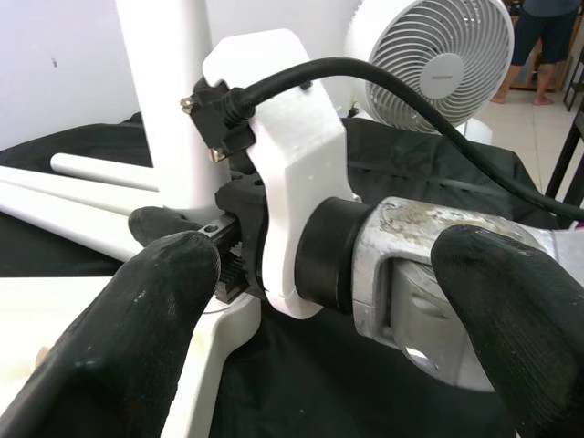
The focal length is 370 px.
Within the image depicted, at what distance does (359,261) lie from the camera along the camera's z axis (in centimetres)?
13.2

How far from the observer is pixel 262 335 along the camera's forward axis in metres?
0.24

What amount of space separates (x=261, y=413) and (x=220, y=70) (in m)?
0.17

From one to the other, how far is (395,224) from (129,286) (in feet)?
0.30

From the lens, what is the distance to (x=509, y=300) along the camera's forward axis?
7.1cm

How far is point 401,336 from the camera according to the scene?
0.428 feet

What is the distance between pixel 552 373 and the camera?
59 millimetres

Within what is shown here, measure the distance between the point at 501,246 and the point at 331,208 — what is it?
2.92 inches

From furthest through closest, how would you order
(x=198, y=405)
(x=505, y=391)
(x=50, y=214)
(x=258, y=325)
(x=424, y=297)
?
(x=50, y=214) → (x=258, y=325) → (x=198, y=405) → (x=424, y=297) → (x=505, y=391)

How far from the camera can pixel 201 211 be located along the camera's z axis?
0.20 metres

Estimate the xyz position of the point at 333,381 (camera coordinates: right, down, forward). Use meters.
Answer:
(0.021, 0.090, 0.205)

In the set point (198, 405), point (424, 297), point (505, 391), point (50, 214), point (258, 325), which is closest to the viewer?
point (505, 391)

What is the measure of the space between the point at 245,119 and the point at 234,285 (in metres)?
0.10

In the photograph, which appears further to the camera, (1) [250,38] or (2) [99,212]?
(2) [99,212]

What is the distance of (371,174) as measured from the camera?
45.4cm

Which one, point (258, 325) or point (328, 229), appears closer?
point (328, 229)

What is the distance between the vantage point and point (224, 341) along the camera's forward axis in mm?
213

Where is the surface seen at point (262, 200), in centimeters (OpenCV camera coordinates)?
(-1.3, -0.7, 14.7)

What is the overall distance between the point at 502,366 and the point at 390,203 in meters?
0.07

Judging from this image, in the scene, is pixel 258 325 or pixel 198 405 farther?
pixel 258 325

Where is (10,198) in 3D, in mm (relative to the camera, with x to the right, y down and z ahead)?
(-246, -18, 320)

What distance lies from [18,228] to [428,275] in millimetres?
350

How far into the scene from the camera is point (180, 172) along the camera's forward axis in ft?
0.64
